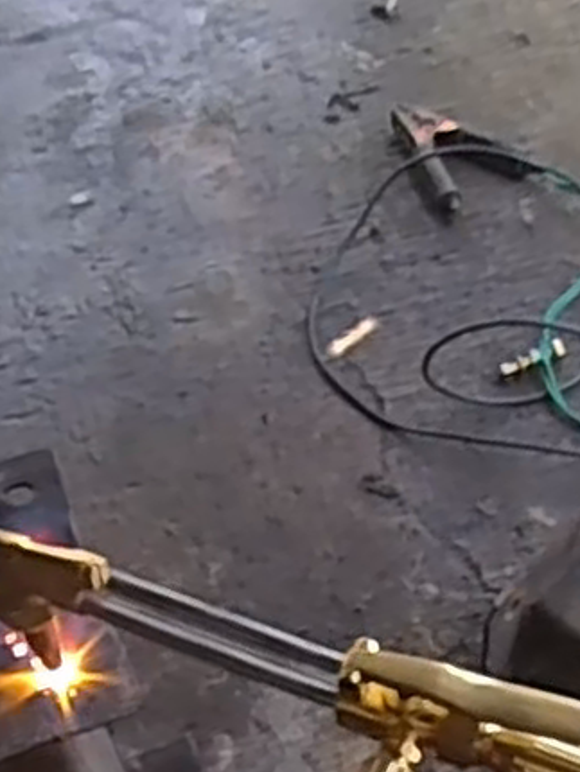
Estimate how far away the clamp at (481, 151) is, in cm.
107.3
